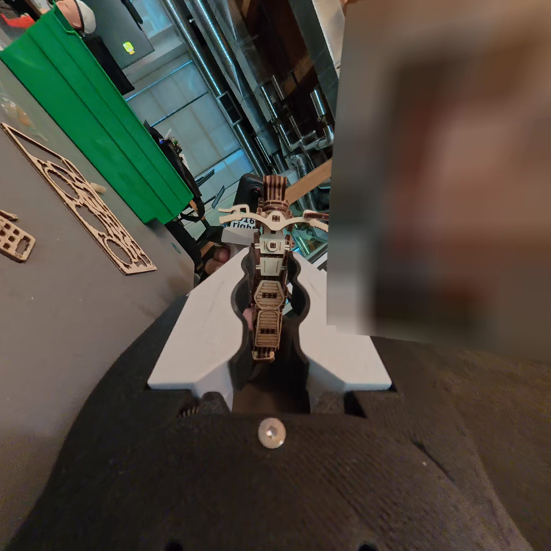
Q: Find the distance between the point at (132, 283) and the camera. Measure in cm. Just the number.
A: 23.6
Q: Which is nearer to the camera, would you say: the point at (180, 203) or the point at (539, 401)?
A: point at (539, 401)
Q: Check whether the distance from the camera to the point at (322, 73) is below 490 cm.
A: yes
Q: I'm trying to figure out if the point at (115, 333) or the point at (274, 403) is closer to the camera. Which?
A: point at (115, 333)
